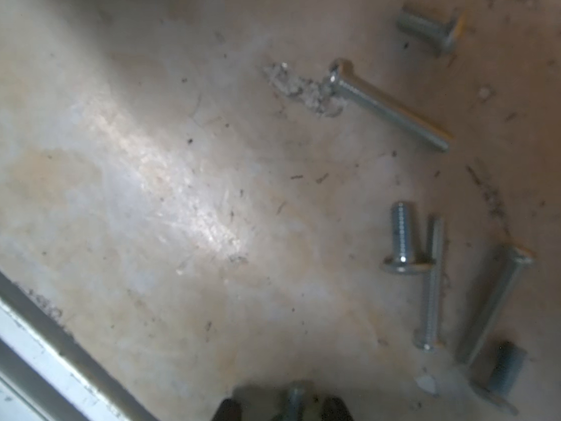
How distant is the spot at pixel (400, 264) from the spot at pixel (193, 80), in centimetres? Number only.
6.6
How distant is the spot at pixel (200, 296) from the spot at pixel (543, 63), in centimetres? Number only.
9.7
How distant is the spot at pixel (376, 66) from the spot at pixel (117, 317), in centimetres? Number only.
9.0
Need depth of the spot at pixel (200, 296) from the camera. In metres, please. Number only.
0.089
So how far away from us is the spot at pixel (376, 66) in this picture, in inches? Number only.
3.2
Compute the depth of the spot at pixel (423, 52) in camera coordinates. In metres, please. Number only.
0.082
